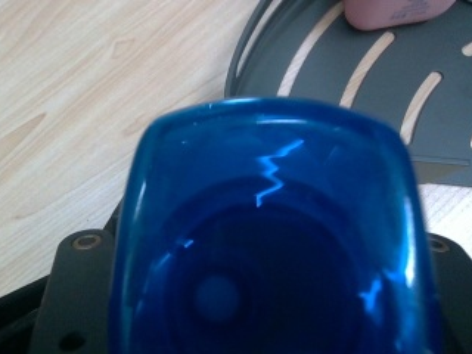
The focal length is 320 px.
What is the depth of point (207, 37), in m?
0.231
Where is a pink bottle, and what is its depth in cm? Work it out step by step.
Pixel: (370, 14)
Edge pixels: (345, 15), (437, 15)
Span in pixels = 437 - 345 = 92 px
Actual span ~ 5.8 cm
Depth = focal length * actual span / span in pixels = 320 * 5.8 / 92 = 20.2 cm
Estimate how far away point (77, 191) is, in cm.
21.2
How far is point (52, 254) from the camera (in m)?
0.204
